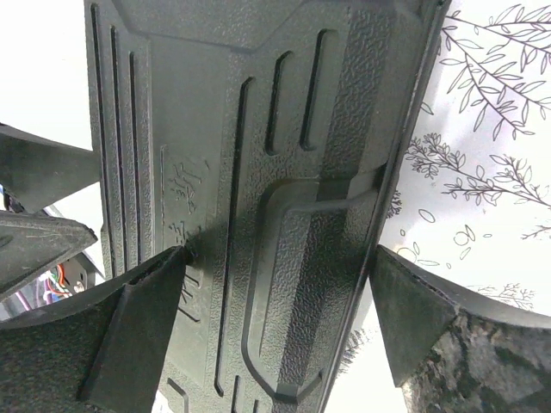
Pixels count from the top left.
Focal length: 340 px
**Question:** From where the camera is, is the spot at (29, 278) the more distant one compared to the spot at (294, 303)? Reply YES or NO.
**Answer:** YES

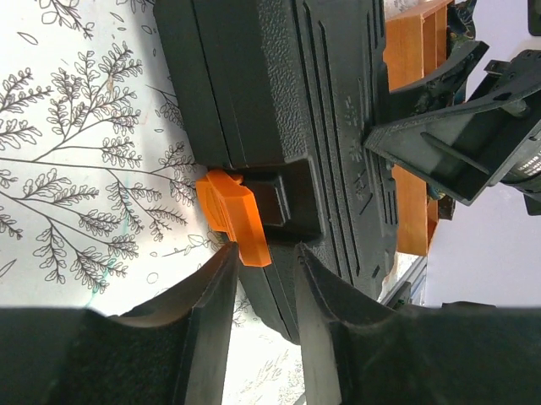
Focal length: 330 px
**Question:** From where the camera is, is the spot at (65, 155) the more distant one compared to the spot at (372, 102)? Reply YES or NO.
**Answer:** NO

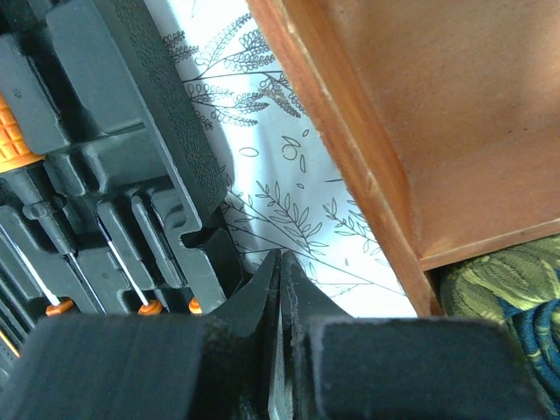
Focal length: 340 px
**Question:** From where the camera is, is the spot at (149, 258) the more distant one compared to the spot at (309, 285)? Reply YES or NO.
**Answer:** YES

